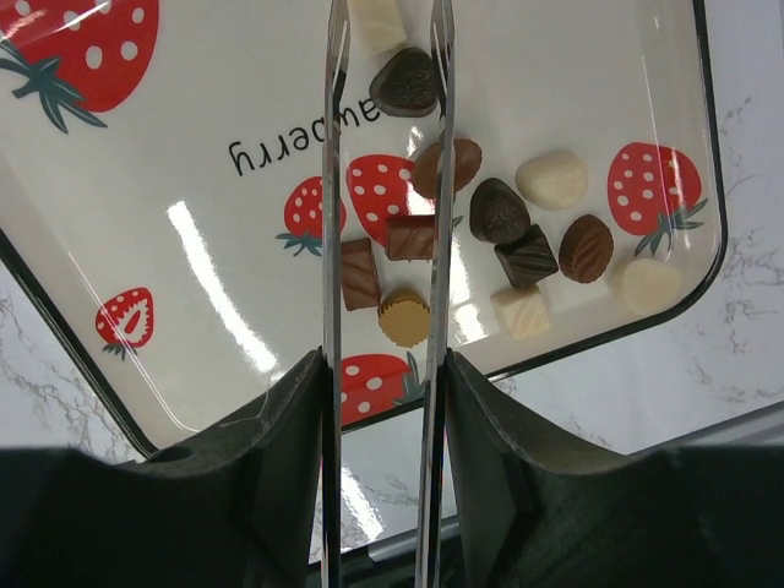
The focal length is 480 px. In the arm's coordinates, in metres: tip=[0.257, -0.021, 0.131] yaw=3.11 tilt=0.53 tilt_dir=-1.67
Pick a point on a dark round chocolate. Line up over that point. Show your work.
Dark round chocolate: at (404, 91)
Spot straight below the gripper: (377, 265)
Offset right in the picture: about 0.014 m
Offset up in the picture: about 0.084 m
Picture right, in the arm's axes = (cos(yaw), sin(yaw)) = (cos(3.11), sin(3.11)) = (-1.000, 0.032)
Picture up, in the arm's axes = (-sin(yaw), cos(yaw)) = (-0.032, -1.000)
Move = offset right * picture right + offset up * picture up = 0.014 * (-1.000, 0.032) + 0.084 * (-0.032, -1.000) = (-0.017, -0.084) m
Goal = tip + move = (0.257, -0.021) + (-0.017, -0.084) = (0.240, -0.105) m
Length of the move = sqrt((-0.017)^2 + (-0.084)^2) = 0.086 m
Lined up already (within 0.02 m)? 0.086 >= 0.02, so no
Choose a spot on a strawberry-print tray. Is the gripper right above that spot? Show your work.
Strawberry-print tray: at (162, 123)
Spot straight below the gripper: (377, 265)
Offset right in the picture: about -0.103 m
Offset up in the picture: about 0.073 m
Picture right, in the arm's axes = (cos(yaw), sin(yaw)) = (cos(3.11), sin(3.11)) = (-1.000, 0.032)
Picture up, in the arm's axes = (-sin(yaw), cos(yaw)) = (-0.032, -1.000)
Move = offset right * picture right + offset up * picture up = -0.103 * (-1.000, 0.032) + 0.073 * (-0.032, -1.000) = (0.101, -0.076) m
Goal = tip + move = (0.257, -0.021) + (0.101, -0.076) = (0.358, -0.097) m
Length of the move = sqrt(0.101^2 + (-0.076)^2) = 0.126 m
Lined up (within 0.02 m)? 0.126 >= 0.02, so no
